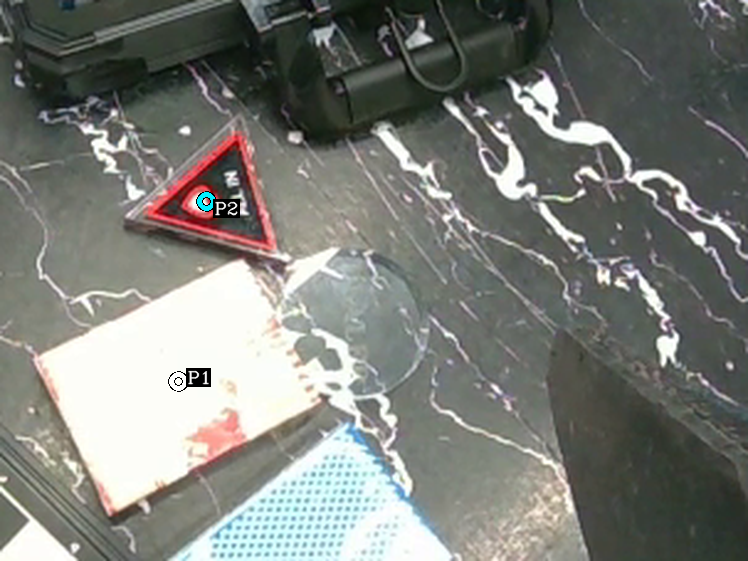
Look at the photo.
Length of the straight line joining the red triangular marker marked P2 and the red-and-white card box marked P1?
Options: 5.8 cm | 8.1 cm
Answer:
8.1 cm
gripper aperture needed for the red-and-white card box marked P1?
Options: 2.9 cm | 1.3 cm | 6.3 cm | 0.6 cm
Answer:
6.3 cm
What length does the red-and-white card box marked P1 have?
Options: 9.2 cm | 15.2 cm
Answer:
9.2 cm
